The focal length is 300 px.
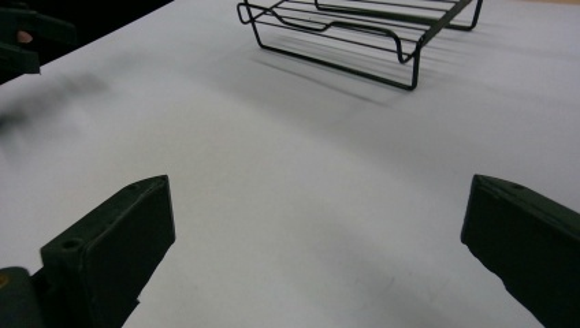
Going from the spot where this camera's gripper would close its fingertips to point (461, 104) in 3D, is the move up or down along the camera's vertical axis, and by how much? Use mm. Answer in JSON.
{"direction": "up", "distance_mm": 54}

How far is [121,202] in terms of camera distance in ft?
0.239

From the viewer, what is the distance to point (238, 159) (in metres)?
0.237

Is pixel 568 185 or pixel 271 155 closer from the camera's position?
pixel 568 185

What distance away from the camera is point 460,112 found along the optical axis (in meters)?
0.217

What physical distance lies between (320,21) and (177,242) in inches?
12.35

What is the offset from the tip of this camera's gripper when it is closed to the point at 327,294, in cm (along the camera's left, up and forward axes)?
(-1.1, -5.9, 4.0)

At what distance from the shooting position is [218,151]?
0.249m

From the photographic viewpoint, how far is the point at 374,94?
0.830 feet

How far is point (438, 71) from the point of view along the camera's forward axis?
253 millimetres

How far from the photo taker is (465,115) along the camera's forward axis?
0.701 ft

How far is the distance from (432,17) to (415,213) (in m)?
0.250

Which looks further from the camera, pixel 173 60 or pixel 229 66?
pixel 173 60

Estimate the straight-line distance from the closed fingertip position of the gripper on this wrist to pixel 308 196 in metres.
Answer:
0.086

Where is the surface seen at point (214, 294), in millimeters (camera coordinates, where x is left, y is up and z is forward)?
(42, -73, 165)

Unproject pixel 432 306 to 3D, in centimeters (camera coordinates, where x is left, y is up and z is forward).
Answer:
(-6.8, -6.7, 13.8)

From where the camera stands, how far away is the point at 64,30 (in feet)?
1.185

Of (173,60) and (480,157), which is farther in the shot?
(173,60)

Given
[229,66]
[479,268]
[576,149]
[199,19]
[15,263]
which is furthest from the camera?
[199,19]

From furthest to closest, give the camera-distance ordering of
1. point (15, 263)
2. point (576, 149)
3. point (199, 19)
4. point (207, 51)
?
point (199, 19) → point (207, 51) → point (15, 263) → point (576, 149)

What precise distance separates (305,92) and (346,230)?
149 mm

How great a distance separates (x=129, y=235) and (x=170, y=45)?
429 mm

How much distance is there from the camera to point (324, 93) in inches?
10.61

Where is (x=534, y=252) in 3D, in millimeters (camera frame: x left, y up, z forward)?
(-57, -20, 69)

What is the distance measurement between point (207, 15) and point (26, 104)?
28.7cm

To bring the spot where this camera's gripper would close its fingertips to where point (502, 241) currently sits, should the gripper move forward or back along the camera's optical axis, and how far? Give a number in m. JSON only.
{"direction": "back", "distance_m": 0.035}

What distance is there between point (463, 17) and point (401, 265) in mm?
282
